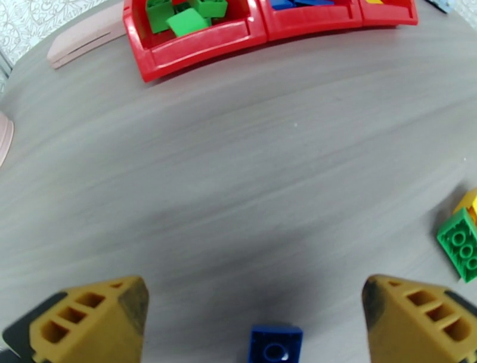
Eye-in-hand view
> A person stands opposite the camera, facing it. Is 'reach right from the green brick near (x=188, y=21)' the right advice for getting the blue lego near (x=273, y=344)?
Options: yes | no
no
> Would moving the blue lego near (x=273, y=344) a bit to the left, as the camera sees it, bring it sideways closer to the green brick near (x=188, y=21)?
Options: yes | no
yes
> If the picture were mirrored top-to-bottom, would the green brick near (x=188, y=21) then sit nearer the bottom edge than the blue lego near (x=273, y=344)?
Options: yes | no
yes
